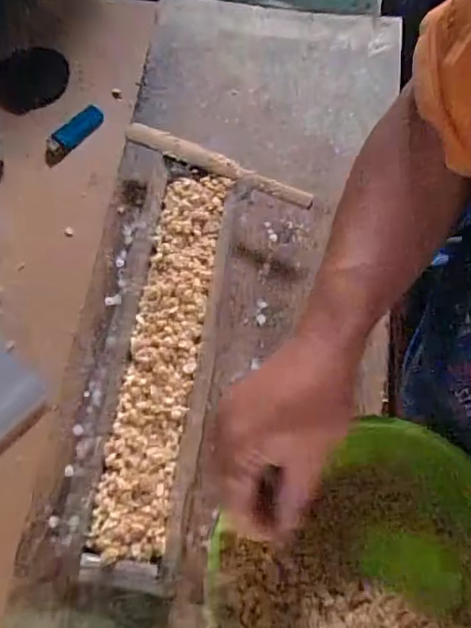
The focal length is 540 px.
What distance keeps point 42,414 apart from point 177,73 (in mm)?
450

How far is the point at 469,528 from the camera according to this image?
397mm

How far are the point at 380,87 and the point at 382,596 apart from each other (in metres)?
0.56

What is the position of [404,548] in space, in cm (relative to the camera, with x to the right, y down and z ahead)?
(13.2, 18.2, 41.0)

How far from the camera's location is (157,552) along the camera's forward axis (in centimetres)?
44.7

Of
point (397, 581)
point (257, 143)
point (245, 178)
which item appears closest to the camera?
point (397, 581)

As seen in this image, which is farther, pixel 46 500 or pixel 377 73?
pixel 377 73

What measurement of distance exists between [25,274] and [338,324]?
0.41 m

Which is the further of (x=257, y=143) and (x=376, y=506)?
(x=257, y=143)

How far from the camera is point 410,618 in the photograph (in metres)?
0.38

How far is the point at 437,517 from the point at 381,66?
53.2 centimetres

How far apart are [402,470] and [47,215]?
1.598 ft

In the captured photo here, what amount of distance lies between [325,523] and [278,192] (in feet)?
1.08

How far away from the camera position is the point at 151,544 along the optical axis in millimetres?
449

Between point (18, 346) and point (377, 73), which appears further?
point (377, 73)

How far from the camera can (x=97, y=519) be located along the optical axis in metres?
0.46

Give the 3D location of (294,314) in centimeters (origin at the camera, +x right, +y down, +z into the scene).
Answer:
(6.1, 0.1, 55.6)

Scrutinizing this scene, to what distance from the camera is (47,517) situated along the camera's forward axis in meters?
0.50

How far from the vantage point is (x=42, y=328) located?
59.5 cm

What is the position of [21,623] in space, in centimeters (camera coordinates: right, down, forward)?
(-18.3, 26.5, 46.6)

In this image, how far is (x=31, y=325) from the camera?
0.60 m

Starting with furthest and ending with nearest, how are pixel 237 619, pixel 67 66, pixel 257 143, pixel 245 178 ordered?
pixel 67 66 → pixel 257 143 → pixel 245 178 → pixel 237 619

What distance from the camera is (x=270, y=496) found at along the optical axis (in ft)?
1.18
